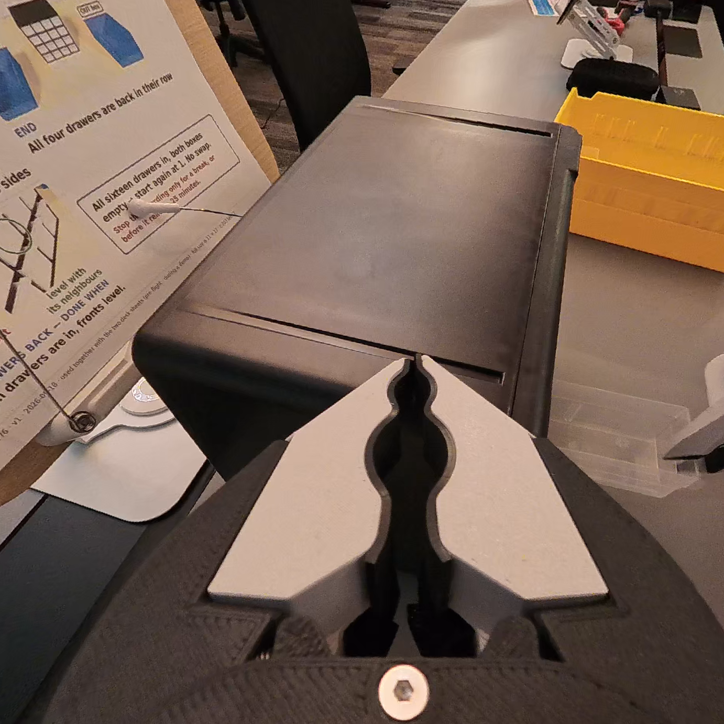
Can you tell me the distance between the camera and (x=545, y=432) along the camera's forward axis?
14.0 centimetres

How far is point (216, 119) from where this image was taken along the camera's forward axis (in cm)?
34.1

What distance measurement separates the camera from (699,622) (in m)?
0.051

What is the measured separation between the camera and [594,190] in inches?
20.03

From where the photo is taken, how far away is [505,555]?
65mm

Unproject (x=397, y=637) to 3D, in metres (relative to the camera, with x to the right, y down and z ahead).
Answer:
(0.026, 0.193, 0.276)

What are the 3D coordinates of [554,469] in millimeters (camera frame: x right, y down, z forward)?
(40, 22, 81)

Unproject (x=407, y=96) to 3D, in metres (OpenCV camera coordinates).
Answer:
(0.108, -0.559, 0.951)

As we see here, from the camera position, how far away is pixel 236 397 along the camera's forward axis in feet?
0.579

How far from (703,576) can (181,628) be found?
0.383 metres

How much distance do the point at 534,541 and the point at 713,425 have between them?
0.240 meters

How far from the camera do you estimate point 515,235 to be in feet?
0.678

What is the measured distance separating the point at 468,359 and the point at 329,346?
0.176ft

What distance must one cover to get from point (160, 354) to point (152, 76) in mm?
218

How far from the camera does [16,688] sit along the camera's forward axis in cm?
28.3

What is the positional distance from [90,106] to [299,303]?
7.46 inches

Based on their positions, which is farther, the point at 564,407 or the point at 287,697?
the point at 564,407

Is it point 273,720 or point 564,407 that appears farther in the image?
point 564,407

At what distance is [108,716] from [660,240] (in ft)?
2.129

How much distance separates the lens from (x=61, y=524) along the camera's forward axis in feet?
1.161
